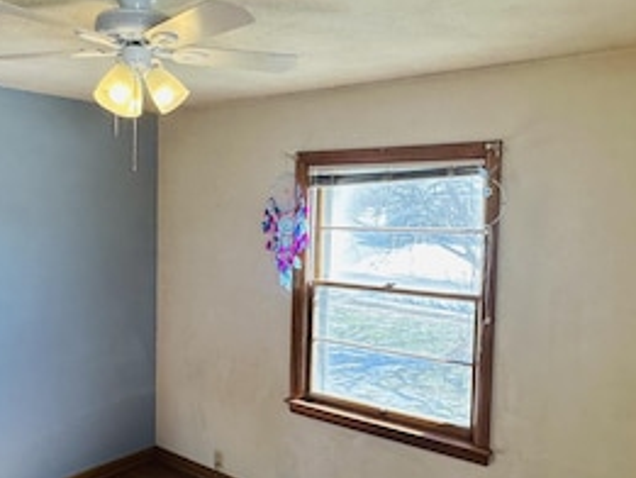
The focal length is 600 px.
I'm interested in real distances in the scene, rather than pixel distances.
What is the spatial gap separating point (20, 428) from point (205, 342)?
47.1 inches

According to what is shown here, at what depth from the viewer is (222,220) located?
146 inches

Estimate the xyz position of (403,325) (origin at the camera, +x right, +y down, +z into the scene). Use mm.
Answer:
(407, 453, 3161)

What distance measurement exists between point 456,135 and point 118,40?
1669 millimetres

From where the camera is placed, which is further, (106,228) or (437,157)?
(106,228)

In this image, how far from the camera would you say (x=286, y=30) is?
2212 millimetres

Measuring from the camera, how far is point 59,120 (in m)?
3.42

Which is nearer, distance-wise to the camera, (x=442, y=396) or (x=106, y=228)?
(x=442, y=396)

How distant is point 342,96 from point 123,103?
1712mm

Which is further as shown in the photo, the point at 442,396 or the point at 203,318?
the point at 203,318

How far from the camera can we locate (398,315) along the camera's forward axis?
3170 mm

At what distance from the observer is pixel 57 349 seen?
3463 mm

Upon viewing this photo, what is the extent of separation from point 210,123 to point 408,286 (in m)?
1.62

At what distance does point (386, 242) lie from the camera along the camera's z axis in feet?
10.6

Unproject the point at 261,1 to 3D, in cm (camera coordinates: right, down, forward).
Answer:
(-20, -76, 191)

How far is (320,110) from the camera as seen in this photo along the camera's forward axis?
3.29 metres

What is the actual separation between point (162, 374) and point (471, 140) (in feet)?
8.40

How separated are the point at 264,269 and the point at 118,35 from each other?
196cm

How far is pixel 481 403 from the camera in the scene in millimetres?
2830

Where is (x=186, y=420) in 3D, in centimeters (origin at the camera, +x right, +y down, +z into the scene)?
(-92, 122, 390)

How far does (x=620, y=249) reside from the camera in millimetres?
2549
